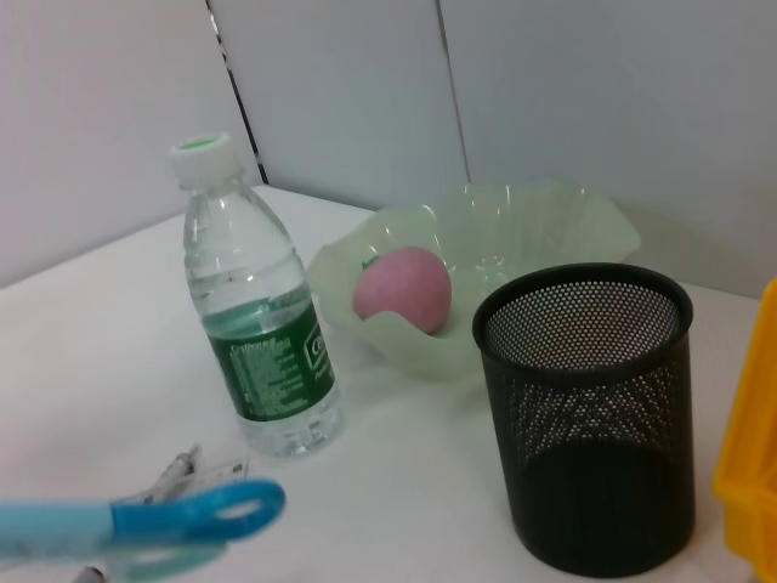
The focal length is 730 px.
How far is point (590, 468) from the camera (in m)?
0.28
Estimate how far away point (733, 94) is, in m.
0.41
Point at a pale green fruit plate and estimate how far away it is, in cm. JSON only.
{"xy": [533, 225], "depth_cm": 54.0}
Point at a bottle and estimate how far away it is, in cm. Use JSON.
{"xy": [257, 329], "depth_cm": 37.5}
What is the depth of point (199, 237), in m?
0.37
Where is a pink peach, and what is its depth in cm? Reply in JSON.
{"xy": [403, 288], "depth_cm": 46.5}
